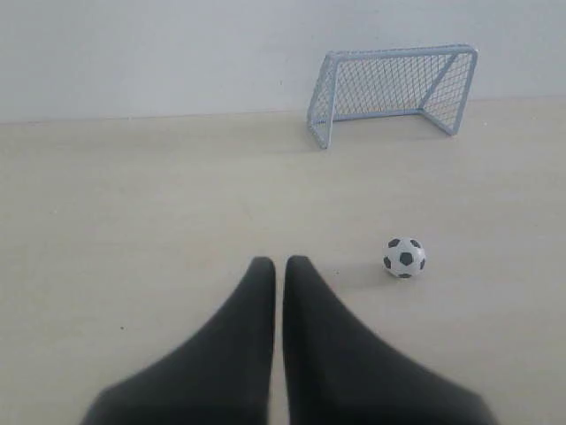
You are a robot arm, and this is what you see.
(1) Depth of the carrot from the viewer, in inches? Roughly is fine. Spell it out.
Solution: no carrot in view
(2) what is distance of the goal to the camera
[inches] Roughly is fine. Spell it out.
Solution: twenty-six inches
